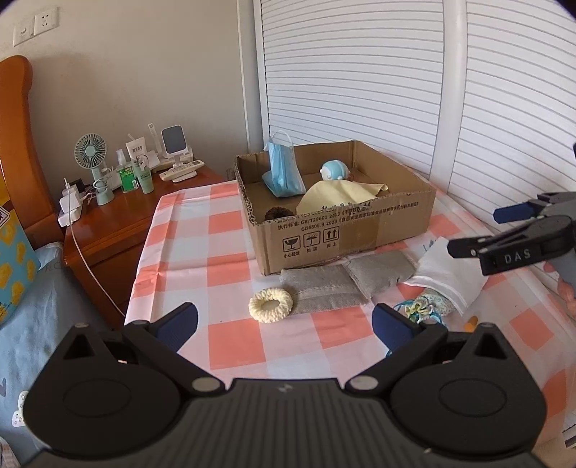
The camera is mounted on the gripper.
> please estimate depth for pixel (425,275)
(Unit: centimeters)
Relative to the camera, pixel (425,275) sits at a depth of 28.9 centimeters.
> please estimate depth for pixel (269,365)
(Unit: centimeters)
Relative to the camera, pixel (269,365) sits at a depth of 23.3 centimeters.
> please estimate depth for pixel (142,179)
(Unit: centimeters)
Relative to the camera, pixel (142,179) sits at a depth of 63.8 centimeters.
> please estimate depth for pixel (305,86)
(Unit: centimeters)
Relative to the camera, pixel (305,86) sits at a depth of 76.2 centimeters.
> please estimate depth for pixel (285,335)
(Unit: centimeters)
Relative to the camera, pixel (285,335) sits at a depth of 25.9 centimeters.
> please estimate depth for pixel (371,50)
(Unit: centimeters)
Relative to the camera, pixel (371,50) sits at a depth of 51.5 centimeters.
